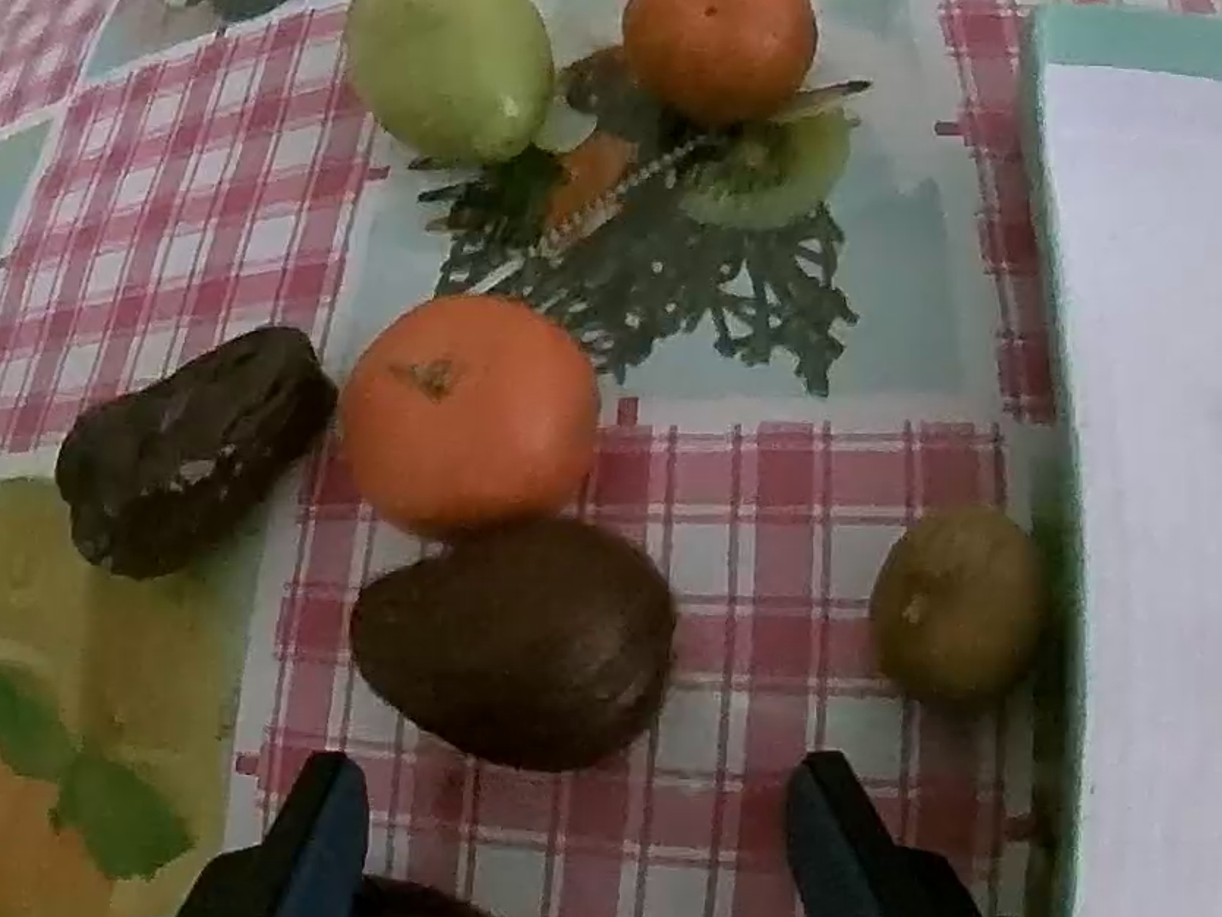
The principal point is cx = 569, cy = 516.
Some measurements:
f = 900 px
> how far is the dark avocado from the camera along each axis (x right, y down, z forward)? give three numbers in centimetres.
(-0.6, 1.2, 11.2)
